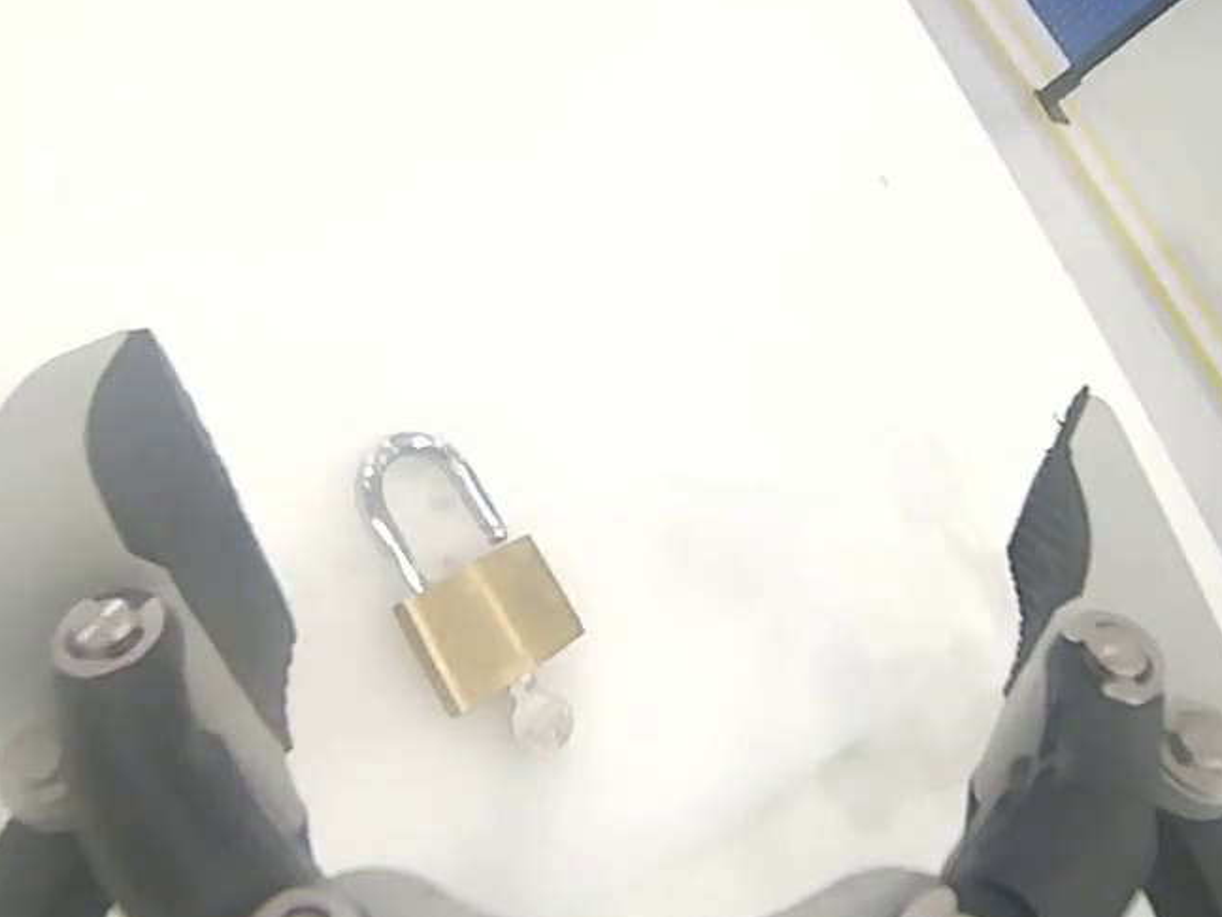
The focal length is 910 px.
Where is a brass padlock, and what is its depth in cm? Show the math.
Position in the image: (491, 623)
Edges: (390, 436), (557, 746)
Apparent size = sqrt((557 - 390)^2 + (746 - 436)^2) = 352 px
Real size: about 9.9 cm
Distance = focal length * real size / apparent size = 910 * 9.9 / 352 = 25.6 cm
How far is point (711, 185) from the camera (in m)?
0.429
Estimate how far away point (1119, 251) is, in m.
2.804
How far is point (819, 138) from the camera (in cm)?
52.0
